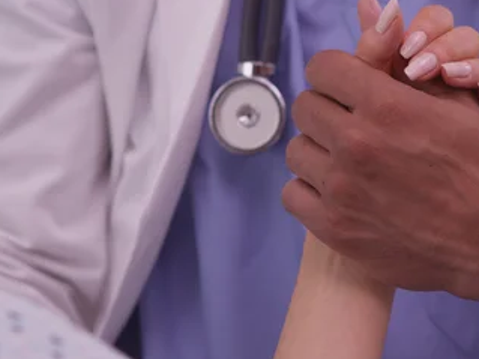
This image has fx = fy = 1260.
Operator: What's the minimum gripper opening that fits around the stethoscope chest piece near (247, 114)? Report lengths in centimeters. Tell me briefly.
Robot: To fit around the stethoscope chest piece near (247, 114), the fingers should spread 4.5 centimeters.
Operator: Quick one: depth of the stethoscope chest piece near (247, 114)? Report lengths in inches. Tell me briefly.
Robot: The stethoscope chest piece near (247, 114) lies at roughly 28.3 inches from the camera.
